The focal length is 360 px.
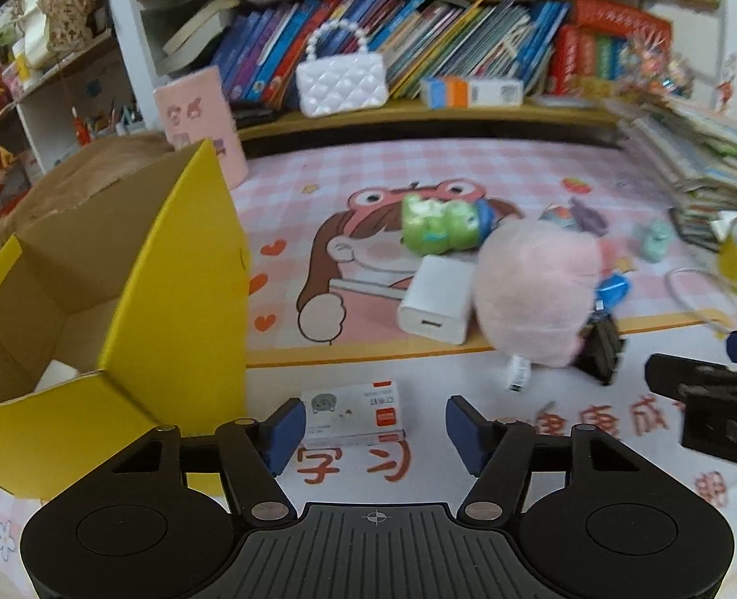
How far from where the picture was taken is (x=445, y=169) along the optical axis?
401 mm

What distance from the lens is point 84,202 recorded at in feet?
0.764

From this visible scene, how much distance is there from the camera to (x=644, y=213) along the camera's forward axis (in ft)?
1.018

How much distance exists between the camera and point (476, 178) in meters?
0.378

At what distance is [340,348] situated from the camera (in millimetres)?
233

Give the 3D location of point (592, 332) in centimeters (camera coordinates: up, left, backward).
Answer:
(-1.9, -13.5, -18.9)

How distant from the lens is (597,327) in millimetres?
188

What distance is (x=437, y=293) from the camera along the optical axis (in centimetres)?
22.3

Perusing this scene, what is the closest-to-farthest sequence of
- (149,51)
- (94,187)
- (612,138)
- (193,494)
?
(193,494)
(94,187)
(149,51)
(612,138)

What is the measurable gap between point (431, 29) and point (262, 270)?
439mm

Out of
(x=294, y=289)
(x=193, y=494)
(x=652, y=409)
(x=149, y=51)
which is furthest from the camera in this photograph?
(x=149, y=51)

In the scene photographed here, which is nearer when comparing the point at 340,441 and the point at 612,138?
the point at 340,441

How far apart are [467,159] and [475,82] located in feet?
0.455

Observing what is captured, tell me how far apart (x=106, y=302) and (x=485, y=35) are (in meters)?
0.611

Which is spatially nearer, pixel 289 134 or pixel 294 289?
pixel 294 289

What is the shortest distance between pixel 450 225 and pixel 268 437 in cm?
21.0

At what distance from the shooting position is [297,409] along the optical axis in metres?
0.125

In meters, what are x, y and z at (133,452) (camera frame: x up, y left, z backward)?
(-0.038, 0.061, -0.073)

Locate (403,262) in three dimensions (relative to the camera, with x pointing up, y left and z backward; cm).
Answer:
(2.9, -2.8, -28.6)

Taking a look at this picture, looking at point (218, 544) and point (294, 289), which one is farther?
point (294, 289)

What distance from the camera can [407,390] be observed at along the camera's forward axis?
0.673 ft

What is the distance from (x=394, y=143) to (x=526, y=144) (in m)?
0.188

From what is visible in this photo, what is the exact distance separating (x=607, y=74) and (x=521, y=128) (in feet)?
0.855
